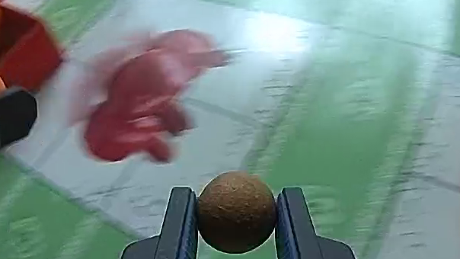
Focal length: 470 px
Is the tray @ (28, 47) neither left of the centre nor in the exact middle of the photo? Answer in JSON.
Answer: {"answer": "no"}
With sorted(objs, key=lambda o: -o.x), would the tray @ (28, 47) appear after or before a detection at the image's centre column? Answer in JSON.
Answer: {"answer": "after"}
